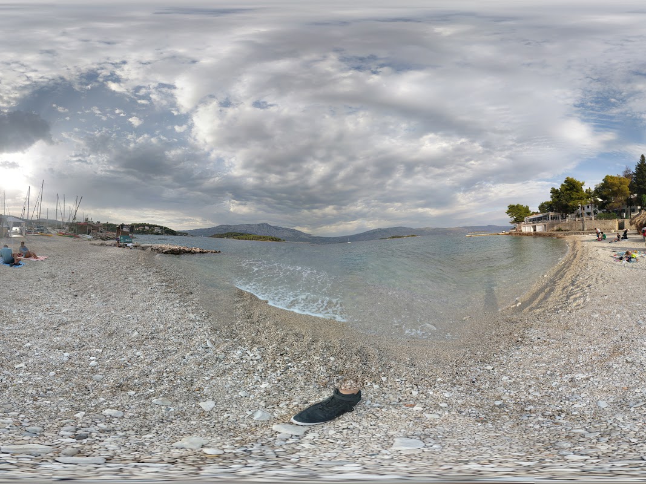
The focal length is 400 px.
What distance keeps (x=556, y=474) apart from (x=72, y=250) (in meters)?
26.9

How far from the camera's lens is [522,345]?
8784 mm

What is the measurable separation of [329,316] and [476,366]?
536 centimetres

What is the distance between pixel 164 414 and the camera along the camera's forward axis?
20.8 ft

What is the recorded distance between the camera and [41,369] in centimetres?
821

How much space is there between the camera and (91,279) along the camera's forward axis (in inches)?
614

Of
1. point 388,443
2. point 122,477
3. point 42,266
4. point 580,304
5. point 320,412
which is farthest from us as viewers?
point 42,266

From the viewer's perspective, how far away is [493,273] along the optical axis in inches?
779

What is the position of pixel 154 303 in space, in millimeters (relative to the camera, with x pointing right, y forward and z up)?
(-4885, 12395, -1827)

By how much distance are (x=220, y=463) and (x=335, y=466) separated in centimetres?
122

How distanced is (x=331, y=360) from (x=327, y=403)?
215cm

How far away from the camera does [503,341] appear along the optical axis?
9.27 m

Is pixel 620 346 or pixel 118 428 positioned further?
pixel 620 346

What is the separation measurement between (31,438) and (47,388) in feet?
7.08

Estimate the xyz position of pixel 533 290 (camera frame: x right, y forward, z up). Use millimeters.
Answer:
(8061, 14249, -1870)

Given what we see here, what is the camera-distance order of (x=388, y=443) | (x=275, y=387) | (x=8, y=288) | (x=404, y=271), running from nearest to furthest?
(x=388, y=443) → (x=275, y=387) → (x=8, y=288) → (x=404, y=271)

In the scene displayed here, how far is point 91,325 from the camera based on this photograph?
10.5 metres

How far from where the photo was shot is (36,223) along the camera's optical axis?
1196 inches

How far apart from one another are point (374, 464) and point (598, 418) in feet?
13.0

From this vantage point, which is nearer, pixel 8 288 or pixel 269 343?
pixel 269 343

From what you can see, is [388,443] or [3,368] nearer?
[388,443]

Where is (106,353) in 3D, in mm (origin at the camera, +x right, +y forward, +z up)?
(-4458, 8905, -2348)

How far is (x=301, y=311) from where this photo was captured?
42.4 feet
